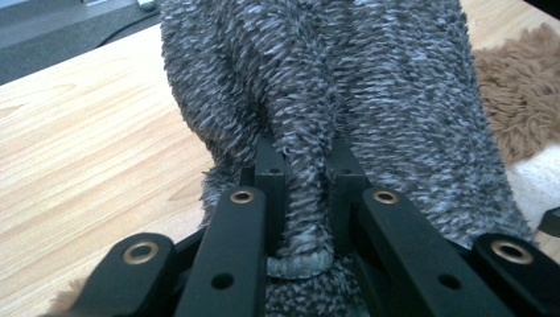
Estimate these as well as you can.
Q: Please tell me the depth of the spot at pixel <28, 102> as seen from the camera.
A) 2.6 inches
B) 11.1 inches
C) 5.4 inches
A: B) 11.1 inches
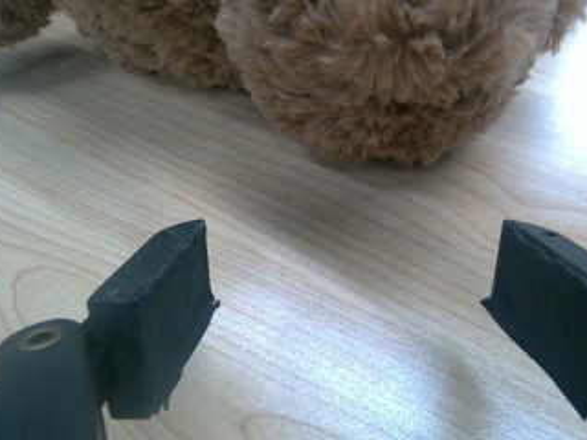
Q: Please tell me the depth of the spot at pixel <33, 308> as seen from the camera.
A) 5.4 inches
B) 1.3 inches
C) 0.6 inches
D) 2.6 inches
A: A) 5.4 inches
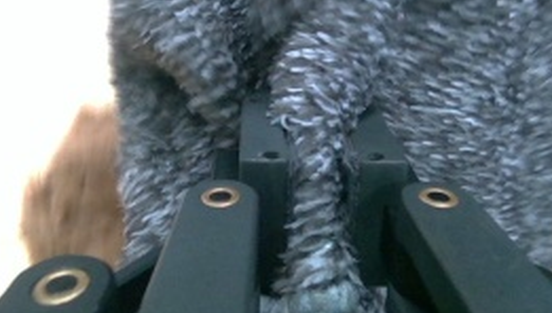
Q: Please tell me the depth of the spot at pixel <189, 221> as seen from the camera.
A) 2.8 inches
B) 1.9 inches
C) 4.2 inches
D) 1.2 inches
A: A) 2.8 inches
